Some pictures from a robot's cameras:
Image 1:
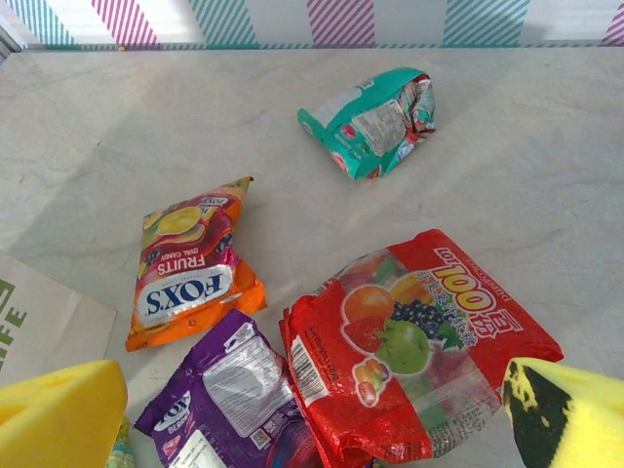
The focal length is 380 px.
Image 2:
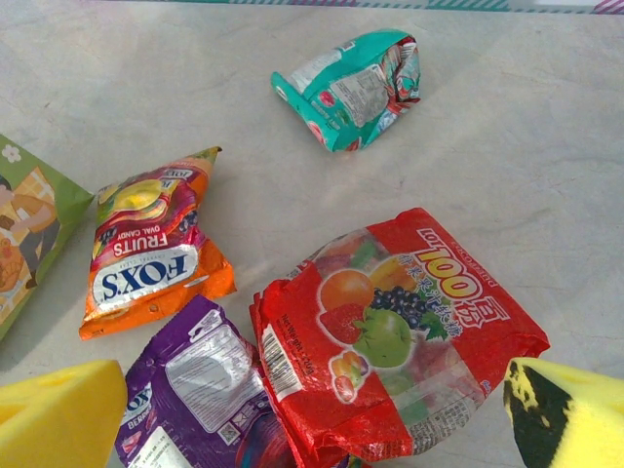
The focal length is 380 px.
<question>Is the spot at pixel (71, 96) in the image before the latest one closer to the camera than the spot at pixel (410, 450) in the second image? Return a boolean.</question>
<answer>False</answer>
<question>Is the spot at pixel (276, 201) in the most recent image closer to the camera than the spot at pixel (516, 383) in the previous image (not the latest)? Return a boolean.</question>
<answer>False</answer>
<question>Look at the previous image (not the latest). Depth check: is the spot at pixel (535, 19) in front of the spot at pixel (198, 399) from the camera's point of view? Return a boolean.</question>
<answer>False</answer>
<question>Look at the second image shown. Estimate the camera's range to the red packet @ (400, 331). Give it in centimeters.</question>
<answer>23 centimeters</answer>
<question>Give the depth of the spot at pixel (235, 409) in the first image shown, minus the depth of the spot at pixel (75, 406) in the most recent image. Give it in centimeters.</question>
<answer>21 centimeters</answer>
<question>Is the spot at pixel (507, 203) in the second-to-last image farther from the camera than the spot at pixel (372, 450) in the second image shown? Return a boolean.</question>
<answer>True</answer>
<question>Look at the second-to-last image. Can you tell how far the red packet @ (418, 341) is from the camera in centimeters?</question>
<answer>25 centimeters</answer>
